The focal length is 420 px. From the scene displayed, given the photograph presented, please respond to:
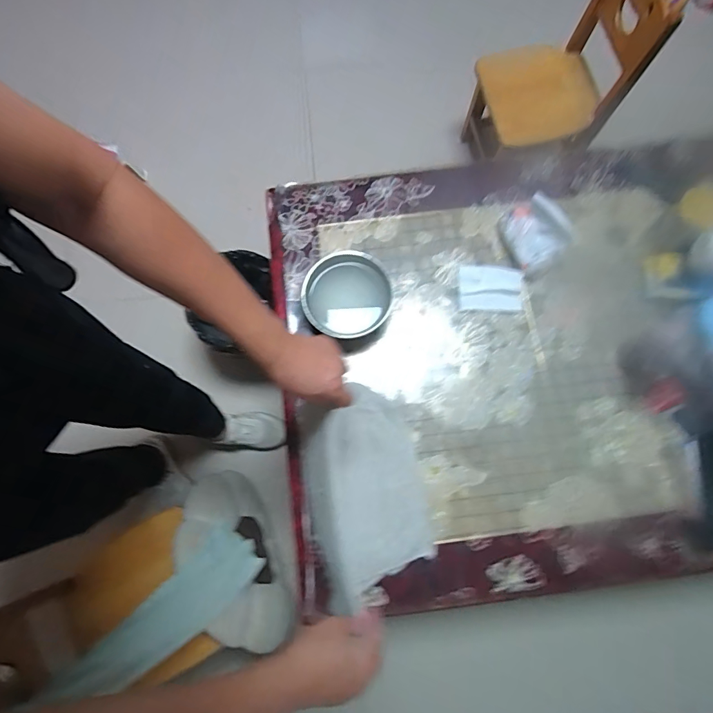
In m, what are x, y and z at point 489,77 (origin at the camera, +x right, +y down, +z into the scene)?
(0.383, -0.803, 1.204)

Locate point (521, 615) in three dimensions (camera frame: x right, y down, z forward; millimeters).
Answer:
(550, 864, 1396)

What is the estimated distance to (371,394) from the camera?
0.75 metres

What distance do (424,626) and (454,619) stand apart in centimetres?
10.8

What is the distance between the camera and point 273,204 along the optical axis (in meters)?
0.83

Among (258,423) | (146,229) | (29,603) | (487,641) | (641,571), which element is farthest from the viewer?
(487,641)

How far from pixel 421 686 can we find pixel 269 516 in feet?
2.22

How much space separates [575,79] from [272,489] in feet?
4.72

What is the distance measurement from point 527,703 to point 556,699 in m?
0.08

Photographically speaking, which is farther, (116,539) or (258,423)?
(258,423)

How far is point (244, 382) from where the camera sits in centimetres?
118.8

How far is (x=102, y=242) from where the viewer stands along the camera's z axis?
0.34m

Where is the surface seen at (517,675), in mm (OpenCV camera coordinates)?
(475, 943, 1234)

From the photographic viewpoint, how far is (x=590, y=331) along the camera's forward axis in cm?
77.4

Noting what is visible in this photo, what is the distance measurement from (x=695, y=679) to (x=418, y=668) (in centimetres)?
76.2

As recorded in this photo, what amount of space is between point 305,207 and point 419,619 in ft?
4.34

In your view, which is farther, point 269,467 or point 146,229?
point 269,467

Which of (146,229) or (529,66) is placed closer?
(146,229)

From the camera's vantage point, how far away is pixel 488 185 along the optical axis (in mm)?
843

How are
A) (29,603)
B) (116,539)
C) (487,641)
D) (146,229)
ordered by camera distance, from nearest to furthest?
(146,229) → (29,603) → (116,539) → (487,641)

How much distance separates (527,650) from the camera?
1.30 meters

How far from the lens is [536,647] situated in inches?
51.30

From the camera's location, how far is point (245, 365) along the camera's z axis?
1182 mm
